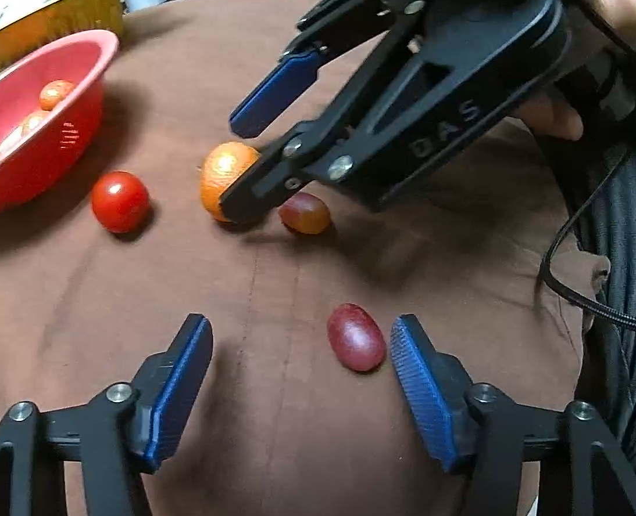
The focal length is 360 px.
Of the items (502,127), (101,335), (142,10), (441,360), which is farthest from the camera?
(142,10)

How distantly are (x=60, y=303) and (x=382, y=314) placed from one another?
156 mm

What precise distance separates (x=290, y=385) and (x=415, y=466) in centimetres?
5.7

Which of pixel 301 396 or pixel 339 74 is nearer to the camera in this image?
pixel 301 396

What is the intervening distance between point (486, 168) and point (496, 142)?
0.028m

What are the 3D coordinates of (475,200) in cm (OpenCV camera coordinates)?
(8.2, -2.9, 17.4)

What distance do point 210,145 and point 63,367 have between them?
14.9 cm

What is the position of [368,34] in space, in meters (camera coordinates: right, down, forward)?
(0.024, -0.101, 0.140)

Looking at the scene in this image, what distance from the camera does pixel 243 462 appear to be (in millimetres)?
115

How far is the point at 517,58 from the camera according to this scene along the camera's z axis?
0.067 metres

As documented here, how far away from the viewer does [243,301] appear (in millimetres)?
149

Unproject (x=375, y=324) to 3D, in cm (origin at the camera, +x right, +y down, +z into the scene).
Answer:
(2.2, 2.5, 13.2)

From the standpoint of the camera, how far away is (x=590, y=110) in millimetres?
129

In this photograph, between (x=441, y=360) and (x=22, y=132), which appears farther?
(x=22, y=132)

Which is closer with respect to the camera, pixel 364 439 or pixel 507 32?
pixel 507 32

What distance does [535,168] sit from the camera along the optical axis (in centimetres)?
18.6

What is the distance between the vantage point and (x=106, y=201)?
0.497 feet

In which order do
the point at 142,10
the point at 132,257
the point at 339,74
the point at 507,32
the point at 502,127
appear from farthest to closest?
the point at 142,10, the point at 339,74, the point at 502,127, the point at 132,257, the point at 507,32

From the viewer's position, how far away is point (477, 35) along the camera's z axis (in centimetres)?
7.1

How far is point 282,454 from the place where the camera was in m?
0.116

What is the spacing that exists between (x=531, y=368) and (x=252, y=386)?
11.5 centimetres

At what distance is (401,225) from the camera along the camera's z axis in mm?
167

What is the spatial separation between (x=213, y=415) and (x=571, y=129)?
7.58 inches
